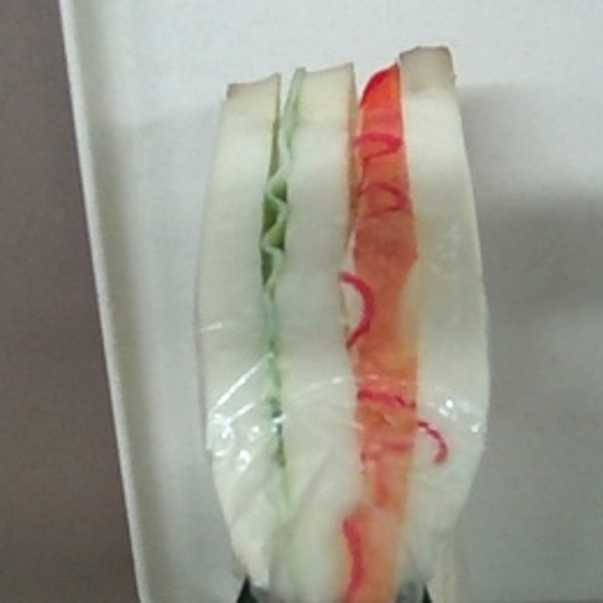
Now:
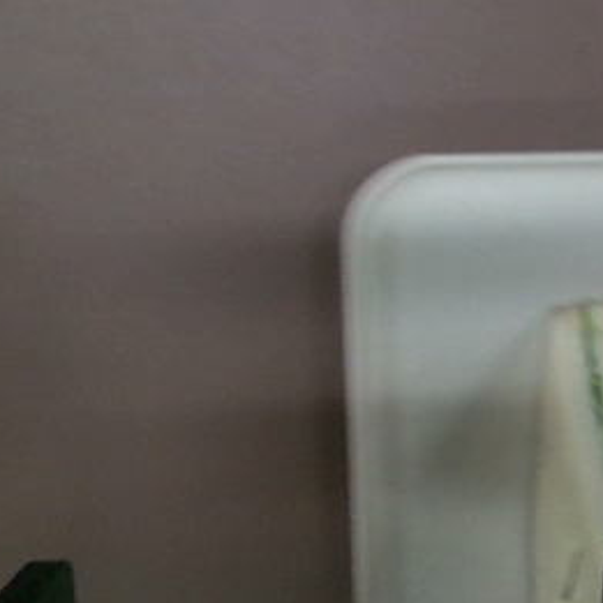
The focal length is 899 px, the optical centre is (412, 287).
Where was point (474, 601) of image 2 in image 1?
hidden
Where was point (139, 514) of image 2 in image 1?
out of view
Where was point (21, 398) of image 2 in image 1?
out of view
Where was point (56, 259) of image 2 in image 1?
out of view
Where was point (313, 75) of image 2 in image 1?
out of view
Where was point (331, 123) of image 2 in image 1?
out of view
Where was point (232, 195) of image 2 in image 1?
out of view
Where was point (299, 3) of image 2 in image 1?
out of view
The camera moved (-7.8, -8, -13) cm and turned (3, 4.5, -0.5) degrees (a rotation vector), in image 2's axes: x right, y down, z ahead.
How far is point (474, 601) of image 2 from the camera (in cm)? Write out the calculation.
Same point in image 1: hidden, so can't triangulate
Estimated depth ≈ 37.8 cm
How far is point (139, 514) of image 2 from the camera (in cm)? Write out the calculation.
Same point in image 1: out of view, so can't triangulate
Estimated depth ≈ 36.7 cm
